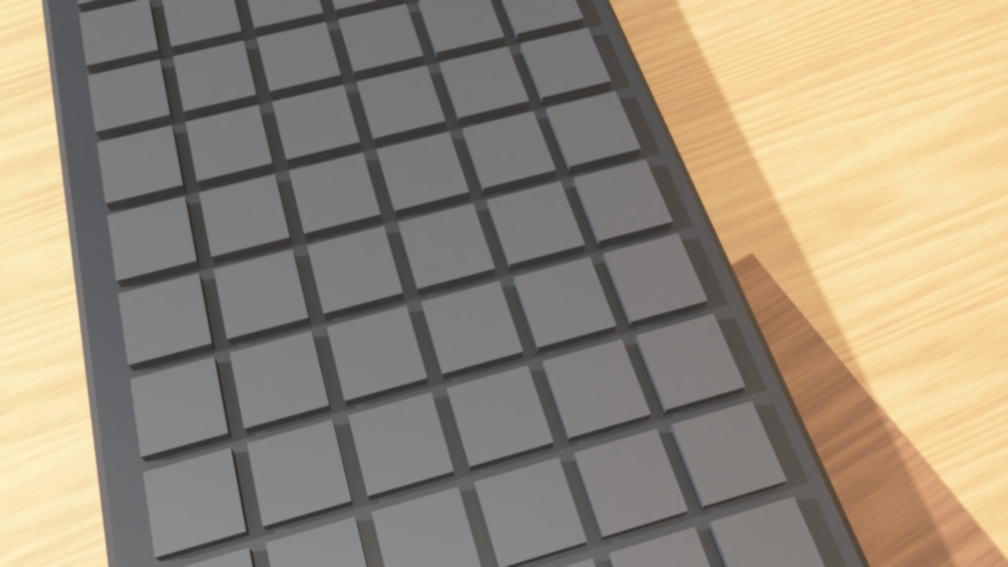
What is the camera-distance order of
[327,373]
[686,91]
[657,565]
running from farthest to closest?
[686,91] → [327,373] → [657,565]

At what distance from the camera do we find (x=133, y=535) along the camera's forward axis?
0.183m

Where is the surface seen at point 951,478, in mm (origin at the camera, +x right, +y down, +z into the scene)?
(89, 39, 203)

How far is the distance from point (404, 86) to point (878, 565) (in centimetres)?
13.8

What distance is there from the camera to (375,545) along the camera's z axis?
18.2 cm

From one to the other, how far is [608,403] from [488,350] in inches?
0.99

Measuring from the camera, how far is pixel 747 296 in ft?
0.725

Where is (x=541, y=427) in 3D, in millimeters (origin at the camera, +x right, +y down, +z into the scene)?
(7, 27, 189)

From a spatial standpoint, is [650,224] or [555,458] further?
[650,224]

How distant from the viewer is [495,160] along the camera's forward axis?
0.217 m

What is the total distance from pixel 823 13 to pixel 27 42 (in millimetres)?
200

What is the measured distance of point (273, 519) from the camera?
18.2cm

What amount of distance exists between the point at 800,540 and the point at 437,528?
64 mm

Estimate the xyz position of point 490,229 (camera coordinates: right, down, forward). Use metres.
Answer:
(-0.003, -0.011, 0.213)

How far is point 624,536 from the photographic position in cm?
18.3

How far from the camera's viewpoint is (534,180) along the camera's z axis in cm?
21.7

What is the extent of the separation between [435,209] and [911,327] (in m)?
0.104

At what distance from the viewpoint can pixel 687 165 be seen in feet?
0.780

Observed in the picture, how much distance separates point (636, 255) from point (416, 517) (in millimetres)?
68

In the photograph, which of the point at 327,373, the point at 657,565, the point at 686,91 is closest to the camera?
the point at 657,565

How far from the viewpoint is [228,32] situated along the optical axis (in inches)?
9.21

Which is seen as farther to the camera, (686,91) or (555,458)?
(686,91)
